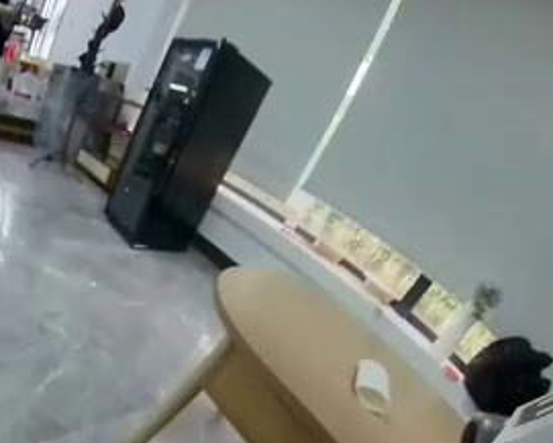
Checking the point at (421,368) against the table near (282,368), the one with less depth is the table near (282,368).
The estimated depth of the point at (143,252) from the camera is 1.5 m.
Of the point at (386,115) and the point at (239,72), the camera is closer to the point at (239,72).
The estimated depth of the point at (292,441) from the camera is 0.3 m.
Between the point at (166,148) and the point at (9,94), the nearer to the camera turns out to be the point at (166,148).
A string stretched from the point at (239,72) to the point at (143,252) would measure 1.0 m.
As the crow flies, the table near (282,368) to the point at (386,115) is 1.7 m.
